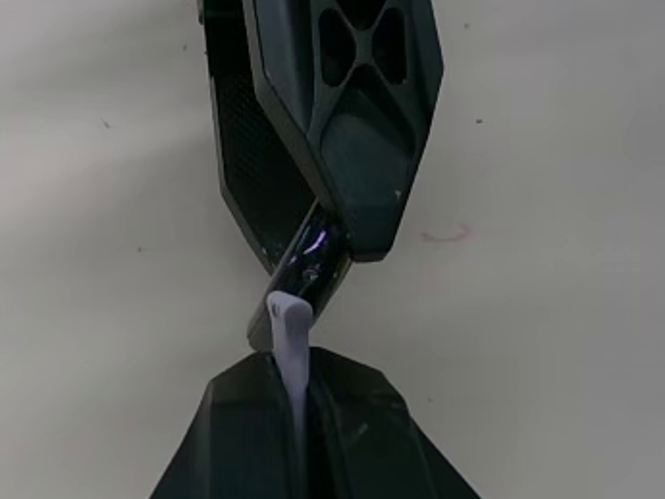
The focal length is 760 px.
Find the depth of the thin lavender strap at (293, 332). 0.090 m
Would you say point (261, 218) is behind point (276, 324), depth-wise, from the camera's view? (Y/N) Y
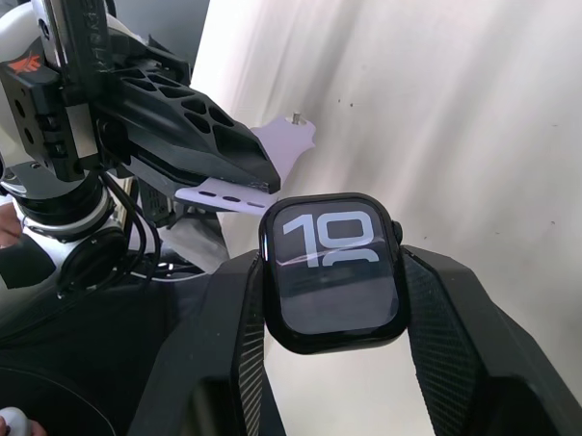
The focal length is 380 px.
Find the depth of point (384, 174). 0.184 m
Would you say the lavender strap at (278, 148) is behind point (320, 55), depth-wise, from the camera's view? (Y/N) N
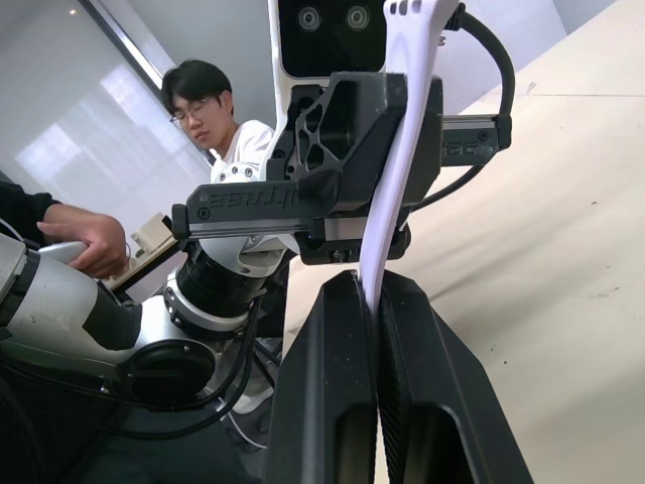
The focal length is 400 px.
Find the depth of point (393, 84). 0.071 m
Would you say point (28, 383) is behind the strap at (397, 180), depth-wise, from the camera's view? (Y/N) Y
